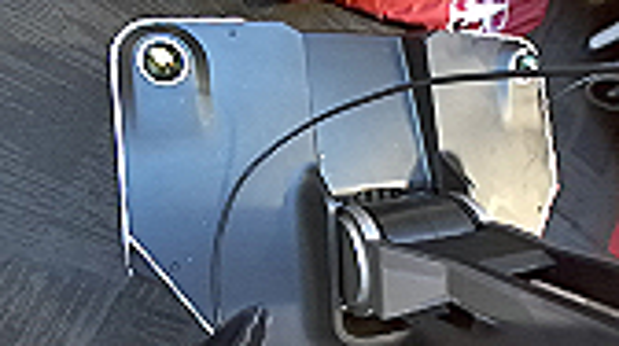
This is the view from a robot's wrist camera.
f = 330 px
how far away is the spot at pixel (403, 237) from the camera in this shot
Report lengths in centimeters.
Approx. 34.2 centimeters
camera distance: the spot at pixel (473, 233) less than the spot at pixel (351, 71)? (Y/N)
Y
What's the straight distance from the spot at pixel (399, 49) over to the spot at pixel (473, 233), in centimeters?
Approx. 30.6 centimeters
